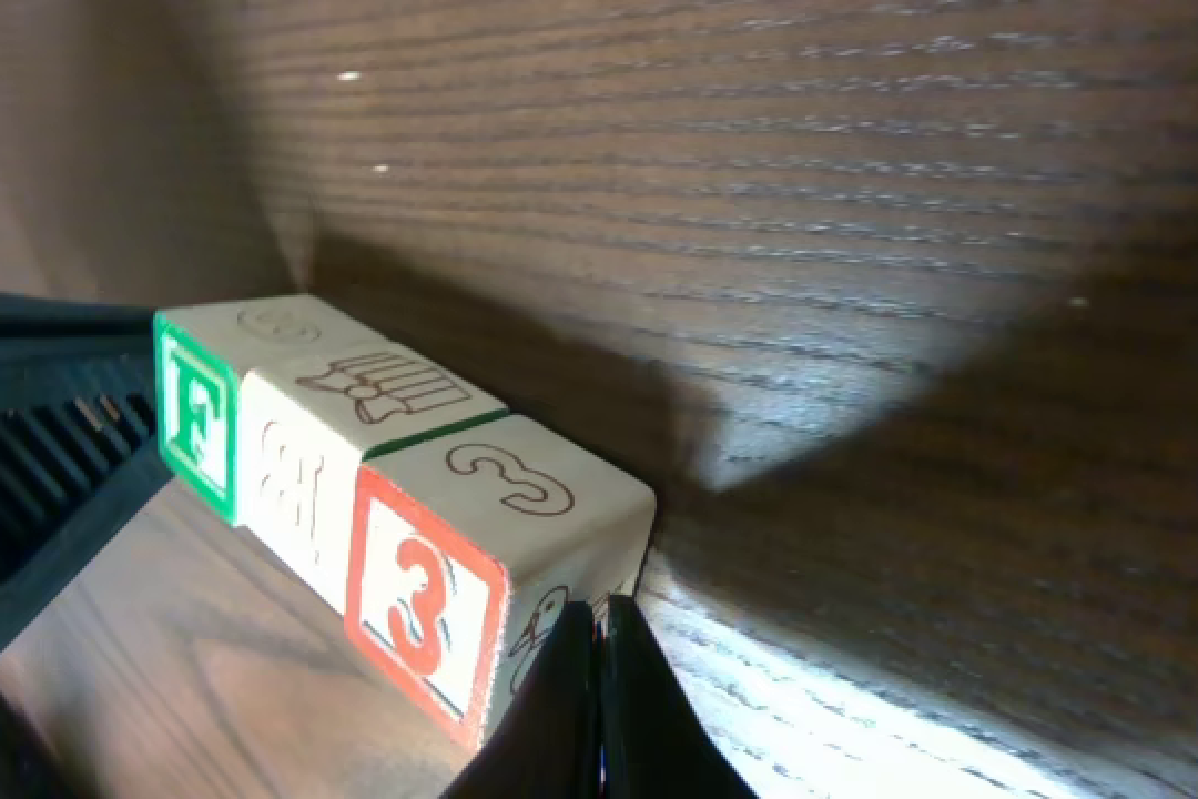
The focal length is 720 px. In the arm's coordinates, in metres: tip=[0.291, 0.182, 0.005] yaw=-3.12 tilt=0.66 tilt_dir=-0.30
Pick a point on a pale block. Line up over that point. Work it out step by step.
Pale block: pixel (500, 531)
Where the gripper would land: (657, 603)
Offset right in the picture ≈ -0.007 m
Offset up in the picture ≈ 0.019 m
Picture right, in the arm's axes = (cos(yaw), sin(yaw)) = (cos(-3.12), sin(-3.12)) = (-1.000, -0.022)
Picture up, in the arm's axes = (-sin(yaw), cos(yaw)) = (0.022, -1.000)
Move = offset right × picture right + offset up × picture up = -0.007 × (-1.000, -0.022) + 0.019 × (0.022, -1.000) = (0.007, -0.019) m
Goal = tip + move = (0.291, 0.182) + (0.007, -0.019) = (0.298, 0.163) m
Distance to move = √(0.007² + (-0.019)²) = 0.02025 m
Lined up before moving (within 0.02 m)? 0.02025 ≥ 0.02, so no
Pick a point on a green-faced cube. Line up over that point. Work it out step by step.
Green-faced cube: pixel (220, 340)
Where the gripper would land: (657, 603)
Offset right in the picture ≈ -0.070 m
Offset up in the picture ≈ 0.037 m
Picture right, in the arm's axes = (cos(yaw), sin(yaw)) = (cos(-3.12), sin(-3.12)) = (-1.000, -0.022)
Picture up, in the arm's axes = (-sin(yaw), cos(yaw)) = (0.022, -1.000)
Move = offset right × picture right + offset up × picture up = -0.070 × (-1.000, -0.022) + 0.037 × (0.022, -1.000) = (0.071, -0.035) m
Goal = tip + move = (0.291, 0.182) + (0.071, -0.035) = (0.362, 0.147) m
Distance to move = √(0.071² + (-0.035)²) = 0.079 m
Lined up before moving (within 0.02 m)? 0.079 ≥ 0.02, so no
